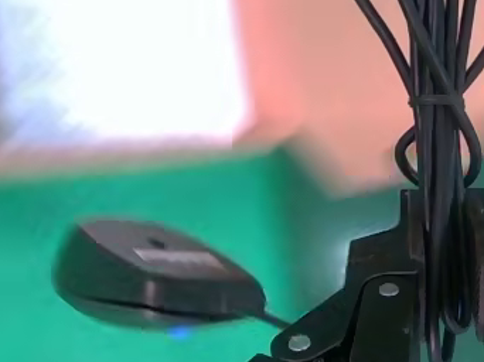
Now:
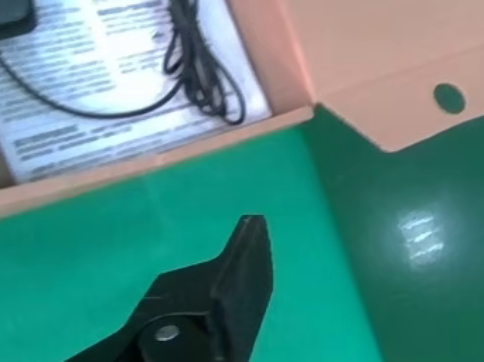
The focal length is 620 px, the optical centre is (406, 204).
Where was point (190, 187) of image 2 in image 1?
[200, 206]
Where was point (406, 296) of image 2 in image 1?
hidden
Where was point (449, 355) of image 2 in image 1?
out of view
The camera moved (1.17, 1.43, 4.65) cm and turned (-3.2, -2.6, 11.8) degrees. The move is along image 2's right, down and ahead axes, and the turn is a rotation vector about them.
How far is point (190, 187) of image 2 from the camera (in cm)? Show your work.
Match in image 1: (200, 206)
Lens distortion: small
Corrected for the turn = (200, 206) rotated by (3.2, 2.6, -11.8) degrees = (232, 210)
Parallax in x = 232 − 190 = 42 px
Pixels from centre = 232 − 406 = -174 px
Depth = (focal length × move right − pixels from centre × move ahead) / parallax = (620 × 1.17 − (-174) × 4.65) / 42 = (725.4 − (-809.1)) / 42 = 1534.5 / 42 = 36.5 cm
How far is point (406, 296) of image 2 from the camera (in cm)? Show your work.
Match in image 1: hidden, so can't triangulate
Depth by eye ≈ 45.3 cm
